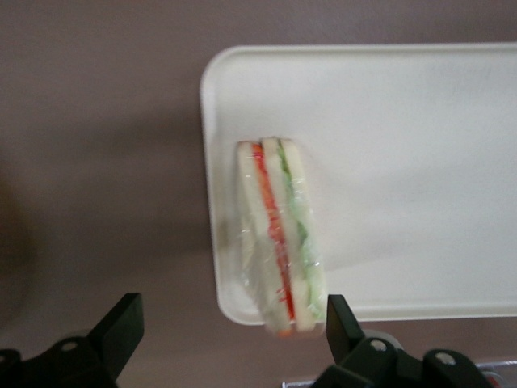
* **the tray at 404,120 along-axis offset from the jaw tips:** 12.0cm
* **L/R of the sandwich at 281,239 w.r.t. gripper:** Right
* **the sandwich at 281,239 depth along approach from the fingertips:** 6.7cm
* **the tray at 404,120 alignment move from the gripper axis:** 13.5cm right / 10.0cm up
